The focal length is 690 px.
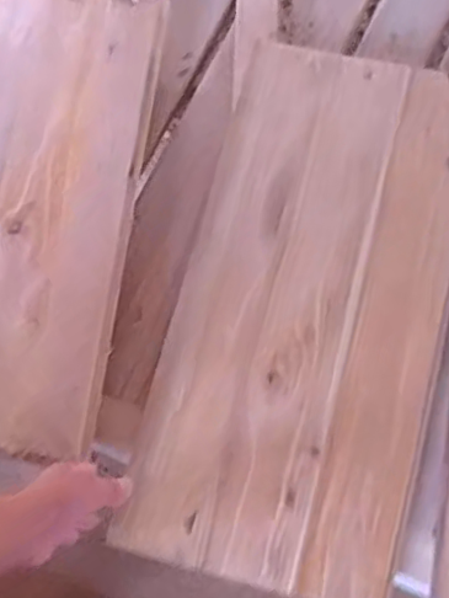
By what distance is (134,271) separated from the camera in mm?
866

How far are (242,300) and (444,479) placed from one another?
0.995 feet

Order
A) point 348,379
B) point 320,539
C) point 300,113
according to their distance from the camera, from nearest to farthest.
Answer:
point 320,539
point 348,379
point 300,113

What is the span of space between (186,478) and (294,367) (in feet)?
0.567

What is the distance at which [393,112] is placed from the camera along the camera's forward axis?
89.5cm

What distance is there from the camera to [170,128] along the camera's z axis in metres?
0.959

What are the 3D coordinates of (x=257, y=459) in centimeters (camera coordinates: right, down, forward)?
(3.6, 17.3, 73.3)

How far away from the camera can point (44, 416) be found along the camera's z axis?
0.724 meters

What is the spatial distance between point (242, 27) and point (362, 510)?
0.658 meters

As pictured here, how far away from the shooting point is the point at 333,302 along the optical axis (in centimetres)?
81.3

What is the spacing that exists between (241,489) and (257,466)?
30 millimetres

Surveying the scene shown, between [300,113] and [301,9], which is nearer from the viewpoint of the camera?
[300,113]

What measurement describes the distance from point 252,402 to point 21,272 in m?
0.299

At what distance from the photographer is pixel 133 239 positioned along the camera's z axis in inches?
34.71

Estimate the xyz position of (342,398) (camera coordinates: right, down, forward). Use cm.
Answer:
(13.0, 11.1, 76.8)

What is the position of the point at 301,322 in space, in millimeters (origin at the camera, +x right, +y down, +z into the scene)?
(88, 30, 803)

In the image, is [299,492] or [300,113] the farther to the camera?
[300,113]

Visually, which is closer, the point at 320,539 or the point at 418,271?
the point at 320,539

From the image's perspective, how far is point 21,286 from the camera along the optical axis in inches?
31.00

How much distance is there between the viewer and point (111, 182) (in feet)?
2.774

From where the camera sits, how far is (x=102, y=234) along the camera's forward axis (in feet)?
2.692

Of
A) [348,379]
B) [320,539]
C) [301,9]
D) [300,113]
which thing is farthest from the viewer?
[301,9]

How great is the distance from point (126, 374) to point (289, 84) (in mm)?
416
